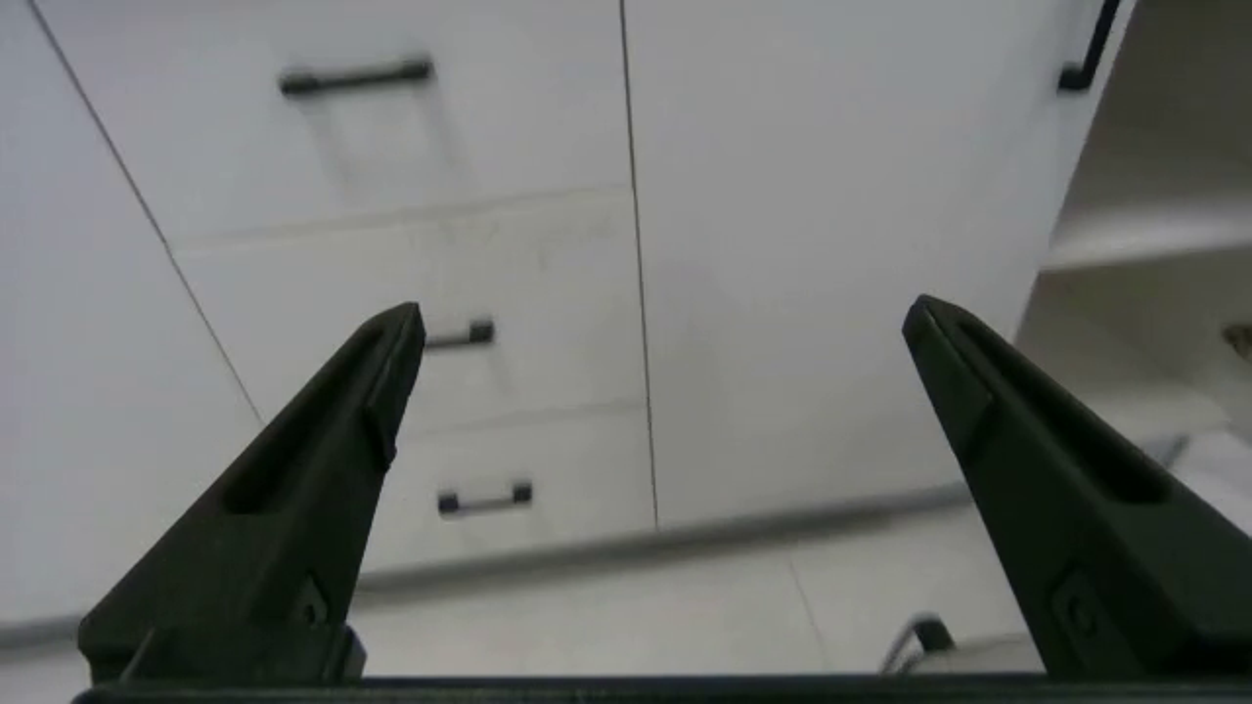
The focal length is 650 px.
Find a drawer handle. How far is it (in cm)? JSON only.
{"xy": [302, 85], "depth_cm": 43.1}
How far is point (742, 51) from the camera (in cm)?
46.8
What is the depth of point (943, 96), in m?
0.508
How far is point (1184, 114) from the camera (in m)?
0.829
